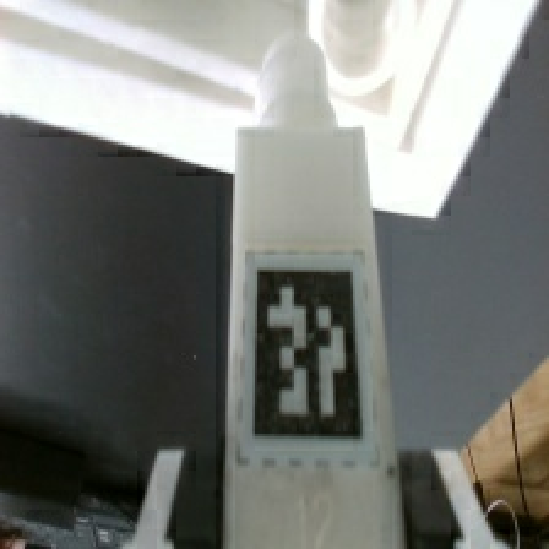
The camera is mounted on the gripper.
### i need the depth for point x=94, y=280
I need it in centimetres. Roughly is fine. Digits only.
25

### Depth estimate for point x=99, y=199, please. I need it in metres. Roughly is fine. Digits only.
0.21

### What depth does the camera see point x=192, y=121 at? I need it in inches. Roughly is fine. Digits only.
6

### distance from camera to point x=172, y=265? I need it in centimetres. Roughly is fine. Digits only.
24

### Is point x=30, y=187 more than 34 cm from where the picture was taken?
nope

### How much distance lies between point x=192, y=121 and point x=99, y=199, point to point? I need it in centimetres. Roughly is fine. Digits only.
10

